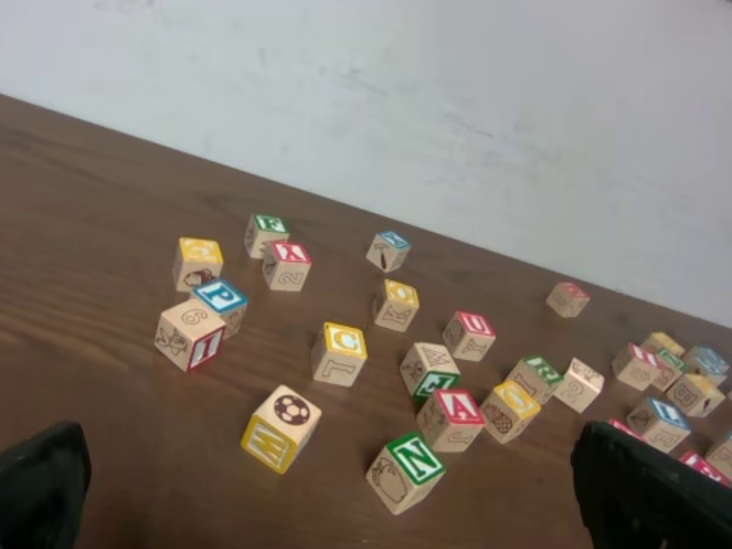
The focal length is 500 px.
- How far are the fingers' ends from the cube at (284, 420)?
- approx 0.183 m
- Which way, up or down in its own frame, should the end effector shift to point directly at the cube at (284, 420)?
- down
